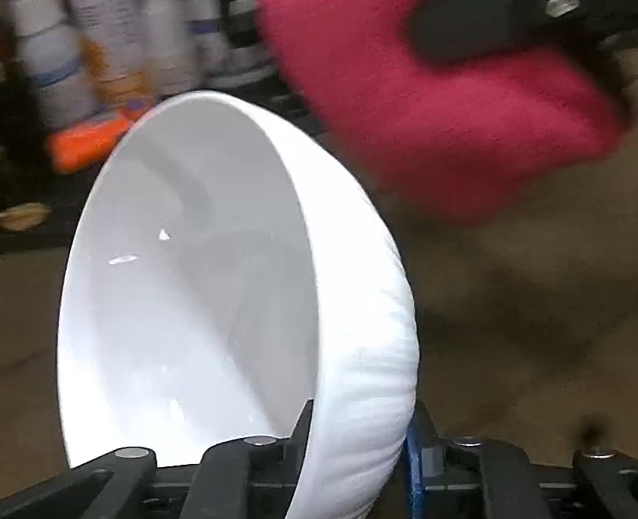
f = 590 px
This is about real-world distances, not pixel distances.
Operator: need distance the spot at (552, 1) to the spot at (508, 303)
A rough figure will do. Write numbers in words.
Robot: twelve centimetres
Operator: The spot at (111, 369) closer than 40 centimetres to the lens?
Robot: yes
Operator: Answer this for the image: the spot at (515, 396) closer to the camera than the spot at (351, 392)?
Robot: no
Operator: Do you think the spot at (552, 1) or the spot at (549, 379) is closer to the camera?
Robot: the spot at (552, 1)
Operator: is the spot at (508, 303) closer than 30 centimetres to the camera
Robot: yes
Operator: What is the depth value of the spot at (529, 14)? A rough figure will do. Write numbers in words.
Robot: thirteen centimetres
